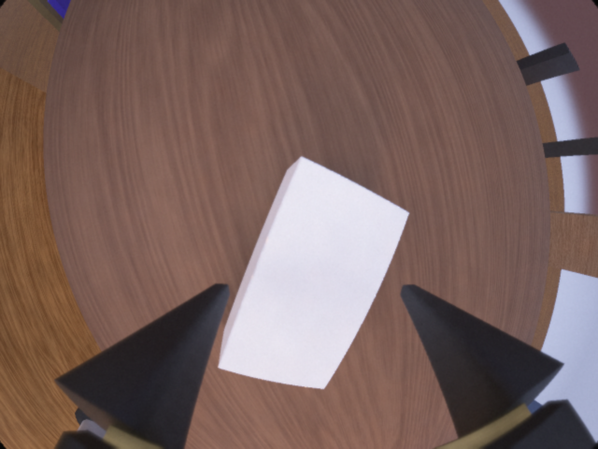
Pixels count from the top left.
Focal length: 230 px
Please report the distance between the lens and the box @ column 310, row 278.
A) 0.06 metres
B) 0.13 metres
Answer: B
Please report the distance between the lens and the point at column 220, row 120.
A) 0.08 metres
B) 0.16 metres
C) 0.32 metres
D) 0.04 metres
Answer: B
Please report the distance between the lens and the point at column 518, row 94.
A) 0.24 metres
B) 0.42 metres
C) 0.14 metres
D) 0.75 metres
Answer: A
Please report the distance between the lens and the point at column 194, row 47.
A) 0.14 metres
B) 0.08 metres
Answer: A
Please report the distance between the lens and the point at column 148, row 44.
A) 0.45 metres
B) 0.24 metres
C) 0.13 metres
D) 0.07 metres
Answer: C
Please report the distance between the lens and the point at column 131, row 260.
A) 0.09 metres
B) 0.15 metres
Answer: B
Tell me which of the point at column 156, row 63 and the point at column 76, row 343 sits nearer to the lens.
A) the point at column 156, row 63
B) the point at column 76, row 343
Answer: A
